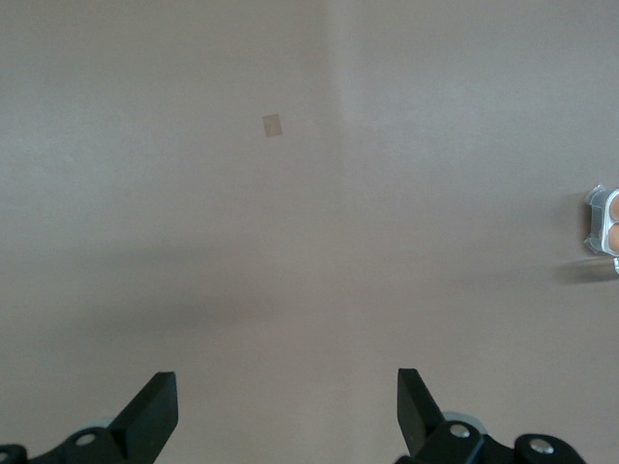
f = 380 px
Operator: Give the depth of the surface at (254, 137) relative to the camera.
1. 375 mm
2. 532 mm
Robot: 2.
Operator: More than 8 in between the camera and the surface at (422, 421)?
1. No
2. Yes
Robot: 1.
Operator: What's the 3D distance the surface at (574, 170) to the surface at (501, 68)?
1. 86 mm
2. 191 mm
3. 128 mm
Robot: 2.
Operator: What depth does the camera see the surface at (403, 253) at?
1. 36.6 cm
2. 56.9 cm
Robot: 2.
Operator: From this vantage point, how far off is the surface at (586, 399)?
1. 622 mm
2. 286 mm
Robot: 1.
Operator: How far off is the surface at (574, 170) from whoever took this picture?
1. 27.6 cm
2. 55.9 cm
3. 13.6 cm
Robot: 2.
